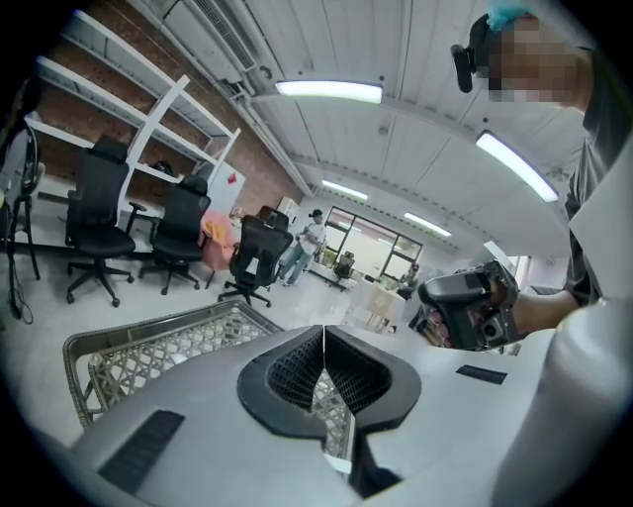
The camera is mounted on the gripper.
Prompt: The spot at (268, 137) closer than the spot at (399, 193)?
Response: Yes

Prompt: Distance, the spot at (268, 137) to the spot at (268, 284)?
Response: About 2.67 m

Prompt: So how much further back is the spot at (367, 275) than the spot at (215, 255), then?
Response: About 1.37 m

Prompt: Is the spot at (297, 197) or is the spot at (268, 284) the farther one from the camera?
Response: The spot at (297, 197)

